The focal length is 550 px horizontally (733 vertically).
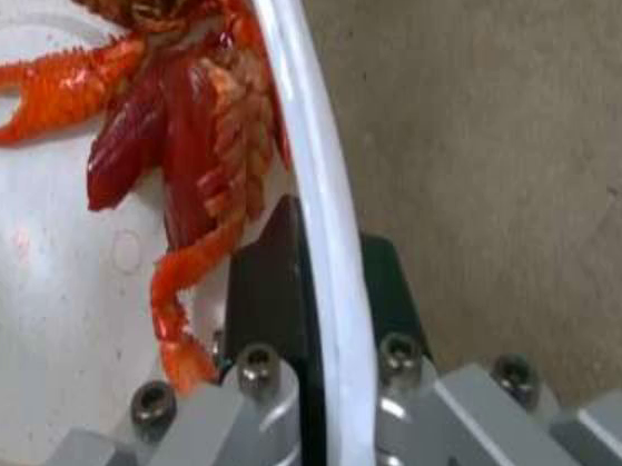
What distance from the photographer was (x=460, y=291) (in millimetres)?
727

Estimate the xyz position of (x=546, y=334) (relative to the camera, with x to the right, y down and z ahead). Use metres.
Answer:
(0.289, 0.093, 0.711)

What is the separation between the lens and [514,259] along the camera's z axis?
0.703 meters

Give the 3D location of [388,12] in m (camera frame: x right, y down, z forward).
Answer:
(0.097, -0.208, 0.686)

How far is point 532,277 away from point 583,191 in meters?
0.096

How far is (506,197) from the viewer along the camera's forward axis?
693 mm

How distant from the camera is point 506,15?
0.658 meters

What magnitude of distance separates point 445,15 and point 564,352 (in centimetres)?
34.4

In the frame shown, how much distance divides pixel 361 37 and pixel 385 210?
17.3 centimetres

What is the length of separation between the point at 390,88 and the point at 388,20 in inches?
2.51

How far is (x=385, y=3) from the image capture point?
2.244ft

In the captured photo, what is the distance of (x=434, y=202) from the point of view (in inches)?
28.16

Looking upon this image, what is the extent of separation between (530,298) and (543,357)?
0.193 ft

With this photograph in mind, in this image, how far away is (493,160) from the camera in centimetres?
69.0

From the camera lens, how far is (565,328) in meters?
0.705

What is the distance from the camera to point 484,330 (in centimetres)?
72.8

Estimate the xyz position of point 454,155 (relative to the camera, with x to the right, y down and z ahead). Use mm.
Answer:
(178, -73, 700)
